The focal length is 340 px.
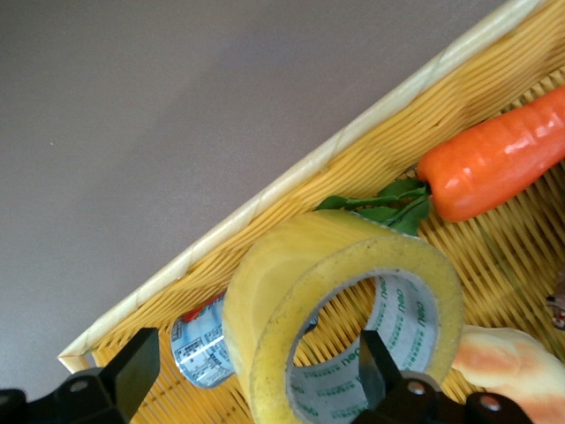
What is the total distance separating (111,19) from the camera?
22.2 cm

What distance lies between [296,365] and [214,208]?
122mm

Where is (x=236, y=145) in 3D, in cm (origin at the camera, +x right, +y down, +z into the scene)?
(-3.1, -4.4, 22.2)

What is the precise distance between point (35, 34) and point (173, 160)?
13.0 cm

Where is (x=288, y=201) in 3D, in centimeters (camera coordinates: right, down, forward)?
(0.2, -0.6, 16.4)

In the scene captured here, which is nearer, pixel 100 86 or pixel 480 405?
pixel 480 405

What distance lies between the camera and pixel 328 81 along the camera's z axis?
0.670 ft

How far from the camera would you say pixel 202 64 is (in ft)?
0.710

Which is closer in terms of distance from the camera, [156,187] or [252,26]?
[252,26]

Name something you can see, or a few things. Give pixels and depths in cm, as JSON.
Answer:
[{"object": "tape", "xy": [292, 291], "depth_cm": 12.9}, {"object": "orange carrot", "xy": [493, 168], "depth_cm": 15.9}, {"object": "small blue-labelled can", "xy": [199, 349], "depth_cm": 18.9}]

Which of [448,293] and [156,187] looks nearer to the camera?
[448,293]

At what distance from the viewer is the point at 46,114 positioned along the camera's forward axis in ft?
0.799

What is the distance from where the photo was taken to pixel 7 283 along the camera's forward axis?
0.278m

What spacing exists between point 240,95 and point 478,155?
0.140 metres

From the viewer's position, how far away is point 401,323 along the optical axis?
18.5 cm

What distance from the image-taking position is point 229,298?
0.166 meters

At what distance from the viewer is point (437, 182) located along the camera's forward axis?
16.7cm

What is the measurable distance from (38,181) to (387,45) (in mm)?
262
